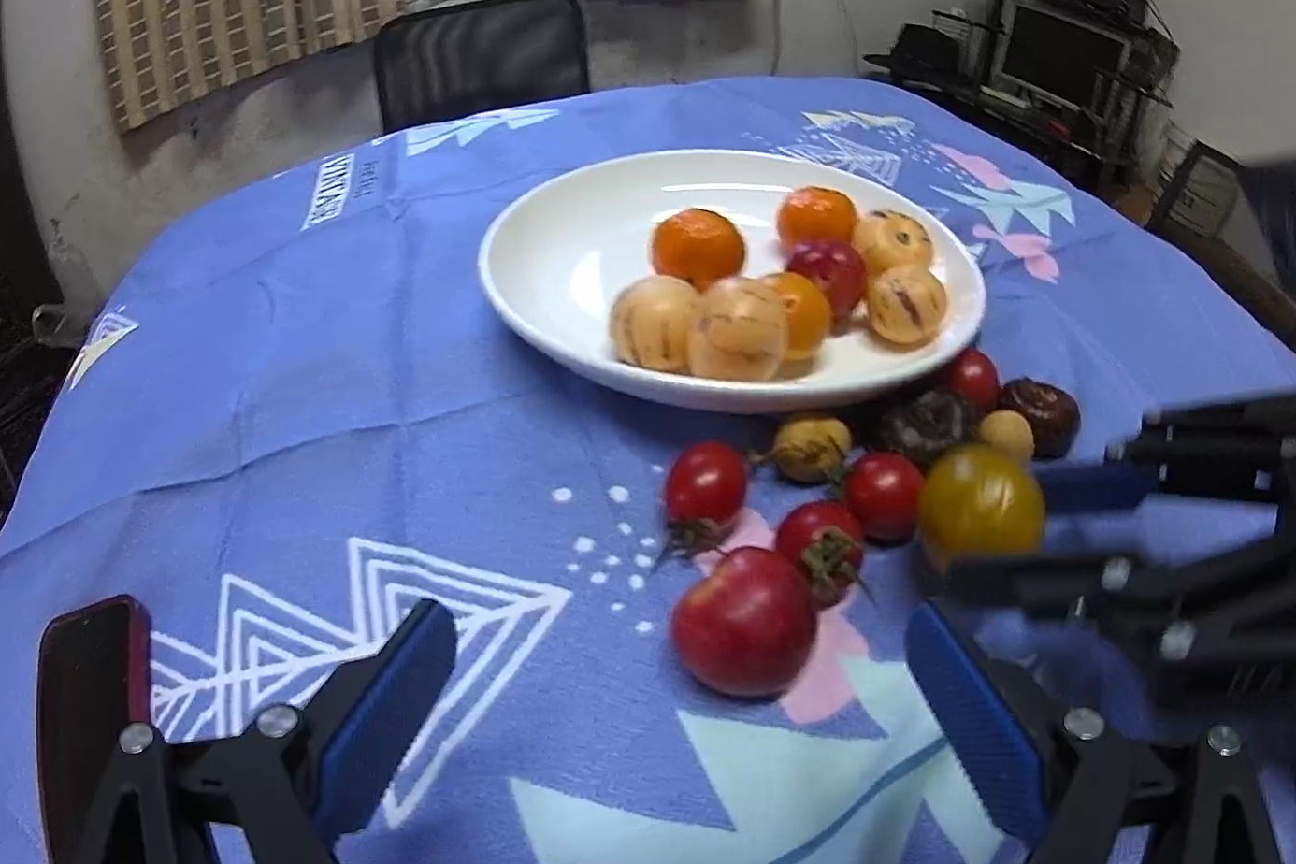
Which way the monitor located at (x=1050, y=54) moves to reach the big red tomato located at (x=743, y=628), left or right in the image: left.
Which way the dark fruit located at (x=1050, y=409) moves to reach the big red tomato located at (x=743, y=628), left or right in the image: left.
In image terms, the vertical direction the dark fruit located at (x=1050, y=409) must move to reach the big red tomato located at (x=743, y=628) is down.
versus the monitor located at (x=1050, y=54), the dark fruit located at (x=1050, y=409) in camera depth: closer
